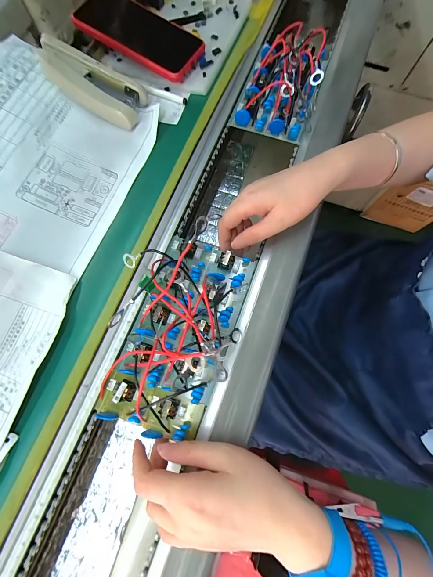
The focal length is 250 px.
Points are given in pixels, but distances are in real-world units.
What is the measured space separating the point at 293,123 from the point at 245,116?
0.069 meters

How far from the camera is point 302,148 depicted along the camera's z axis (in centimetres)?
33.1

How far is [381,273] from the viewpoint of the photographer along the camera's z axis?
1.243ft

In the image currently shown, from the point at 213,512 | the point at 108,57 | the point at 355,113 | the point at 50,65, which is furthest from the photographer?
the point at 355,113

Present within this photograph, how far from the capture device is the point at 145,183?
12.25 inches

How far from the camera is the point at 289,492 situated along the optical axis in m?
0.189

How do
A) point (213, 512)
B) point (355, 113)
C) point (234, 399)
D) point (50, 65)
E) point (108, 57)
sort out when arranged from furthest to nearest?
point (355, 113) > point (108, 57) > point (50, 65) > point (234, 399) > point (213, 512)

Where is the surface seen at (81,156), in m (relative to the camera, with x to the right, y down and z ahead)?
(-0.164, -0.161, 0.311)

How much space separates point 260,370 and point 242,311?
0.203 ft

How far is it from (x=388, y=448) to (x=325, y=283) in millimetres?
240

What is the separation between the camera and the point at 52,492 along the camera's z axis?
228 millimetres

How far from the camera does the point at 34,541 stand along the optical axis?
222 millimetres

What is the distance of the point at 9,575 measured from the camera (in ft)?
0.687

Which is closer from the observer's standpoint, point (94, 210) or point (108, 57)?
point (94, 210)

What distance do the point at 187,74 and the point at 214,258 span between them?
0.252 meters

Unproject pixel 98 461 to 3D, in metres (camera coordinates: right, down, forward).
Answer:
(-0.148, 0.217, 0.319)

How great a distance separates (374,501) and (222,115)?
2.302 feet

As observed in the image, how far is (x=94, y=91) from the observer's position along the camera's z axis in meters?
0.298

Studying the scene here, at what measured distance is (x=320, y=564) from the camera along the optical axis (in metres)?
0.174

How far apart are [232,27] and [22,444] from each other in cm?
56.4

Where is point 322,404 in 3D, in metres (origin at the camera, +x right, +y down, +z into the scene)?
(0.145, 0.159, 0.350)

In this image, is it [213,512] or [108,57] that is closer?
[213,512]
